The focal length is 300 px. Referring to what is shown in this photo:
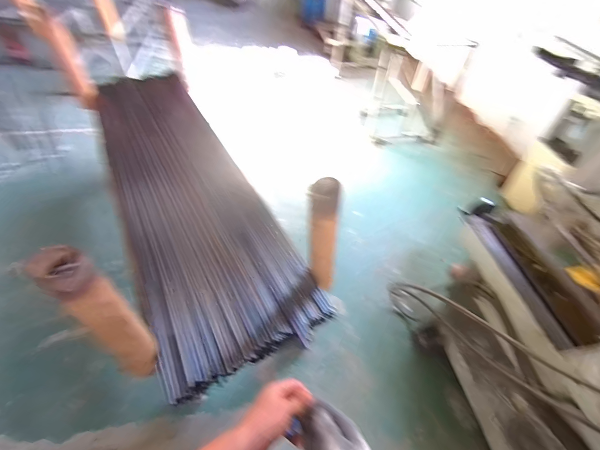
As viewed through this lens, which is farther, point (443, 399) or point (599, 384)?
point (443, 399)

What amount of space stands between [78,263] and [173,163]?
1023mm

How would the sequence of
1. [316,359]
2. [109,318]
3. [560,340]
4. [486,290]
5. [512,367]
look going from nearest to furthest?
[109,318] < [560,340] < [512,367] < [486,290] < [316,359]

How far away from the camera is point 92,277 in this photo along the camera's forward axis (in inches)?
24.24

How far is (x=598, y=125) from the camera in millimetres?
1701

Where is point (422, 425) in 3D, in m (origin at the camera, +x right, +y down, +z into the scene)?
(0.577, 0.943, 1.346)

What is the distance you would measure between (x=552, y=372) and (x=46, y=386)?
2.08m

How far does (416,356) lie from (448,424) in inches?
12.21

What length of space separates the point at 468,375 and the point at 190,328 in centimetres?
120.2

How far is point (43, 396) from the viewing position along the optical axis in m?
1.40

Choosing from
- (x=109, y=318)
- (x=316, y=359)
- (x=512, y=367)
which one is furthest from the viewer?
(x=316, y=359)

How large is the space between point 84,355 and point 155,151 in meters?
1.05

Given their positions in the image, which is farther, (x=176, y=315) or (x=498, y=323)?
(x=498, y=323)

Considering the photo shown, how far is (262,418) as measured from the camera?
17.92 inches

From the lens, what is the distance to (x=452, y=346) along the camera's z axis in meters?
1.38

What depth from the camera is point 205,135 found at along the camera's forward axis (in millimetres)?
1665

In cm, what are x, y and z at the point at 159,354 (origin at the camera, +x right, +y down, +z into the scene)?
(-42.7, 39.7, 92.6)

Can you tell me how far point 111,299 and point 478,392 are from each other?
1433 mm

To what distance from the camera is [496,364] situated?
1202mm

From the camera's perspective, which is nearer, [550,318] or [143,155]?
[550,318]

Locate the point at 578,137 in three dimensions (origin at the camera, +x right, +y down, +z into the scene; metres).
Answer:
(1.746, -0.548, 1.822)

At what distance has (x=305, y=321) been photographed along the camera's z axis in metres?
0.94

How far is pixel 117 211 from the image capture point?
55.79 inches
